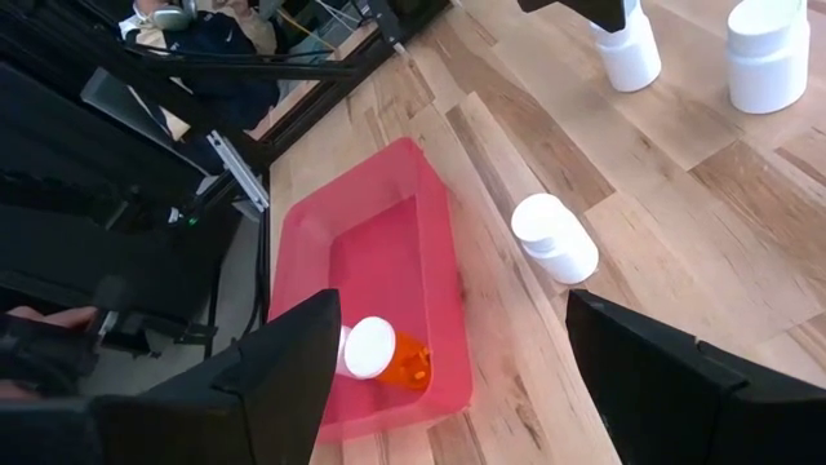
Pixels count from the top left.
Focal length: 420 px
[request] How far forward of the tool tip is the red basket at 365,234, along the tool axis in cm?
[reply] For the fingertips to be even with the red basket at 365,234, the arm must advance 36.0cm.
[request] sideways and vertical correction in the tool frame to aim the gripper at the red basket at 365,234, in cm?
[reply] In the gripper frame, pointing the fingers straight at the red basket at 365,234 calls for a shift of 7.4cm left and 11.7cm down.
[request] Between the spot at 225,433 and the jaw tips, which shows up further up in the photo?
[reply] The jaw tips are further up in the photo.
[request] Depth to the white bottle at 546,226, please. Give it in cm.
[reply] The image puts the white bottle at 546,226 at a depth of 26.6cm.
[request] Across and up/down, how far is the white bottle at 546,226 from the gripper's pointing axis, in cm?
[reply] The sideways and vertical offset from the gripper's axis to the white bottle at 546,226 is 6.9cm right and 3.4cm down.
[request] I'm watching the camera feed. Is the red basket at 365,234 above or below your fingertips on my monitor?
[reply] The red basket at 365,234 appears above the fingertips in the picture.
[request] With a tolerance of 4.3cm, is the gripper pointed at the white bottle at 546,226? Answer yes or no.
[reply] no
